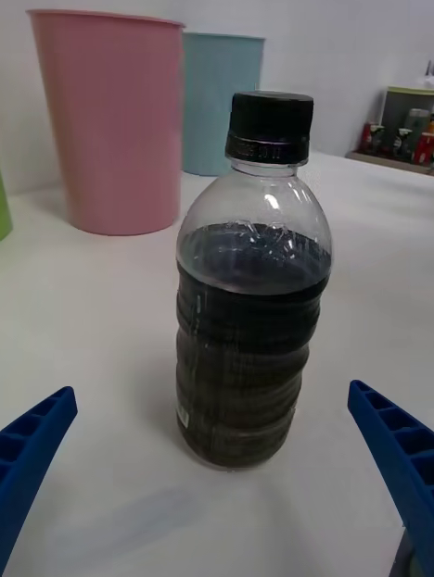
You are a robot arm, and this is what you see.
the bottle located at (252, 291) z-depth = 5.5 in
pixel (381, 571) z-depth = 6.5 in
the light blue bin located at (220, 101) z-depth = 24.4 in
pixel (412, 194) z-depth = 25.8 in
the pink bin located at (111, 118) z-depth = 15.1 in
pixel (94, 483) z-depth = 7.5 in
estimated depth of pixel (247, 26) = 31.5 in
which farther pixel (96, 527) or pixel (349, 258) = pixel (349, 258)
